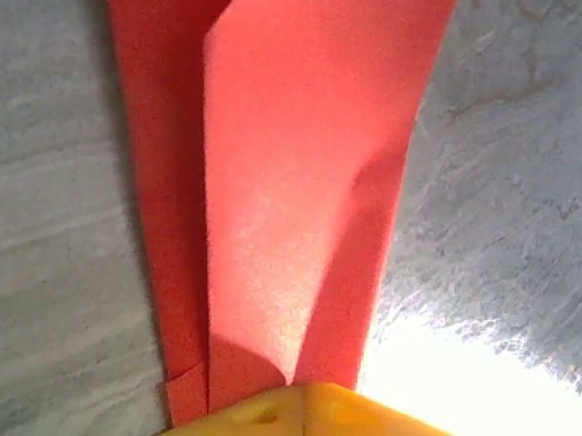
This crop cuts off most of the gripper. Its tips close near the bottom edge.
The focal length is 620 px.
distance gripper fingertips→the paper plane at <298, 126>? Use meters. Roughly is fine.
0.05 m

